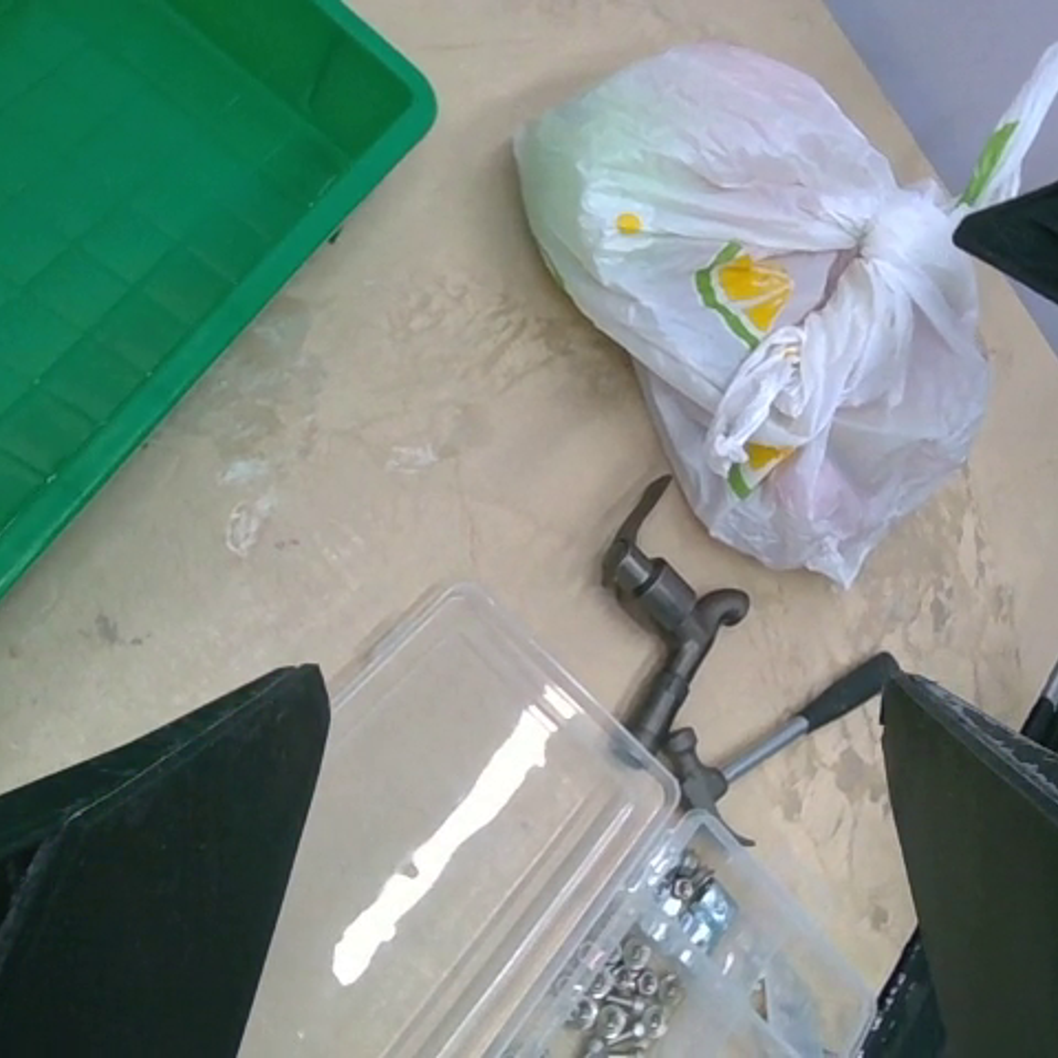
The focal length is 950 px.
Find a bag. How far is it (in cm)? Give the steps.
Location: (748, 254)
Edges: (796, 71), (799, 566)
Span in the image = sqrt((799 - 796)^2 + (566 - 71)^2) = 495 px
True span: about 24.3 cm
Depth = focal length * true span / span in the image = 950 * 24.3 / 495 = 46.6 cm
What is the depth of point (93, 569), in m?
0.34
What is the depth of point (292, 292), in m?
0.41
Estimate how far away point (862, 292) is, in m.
0.46
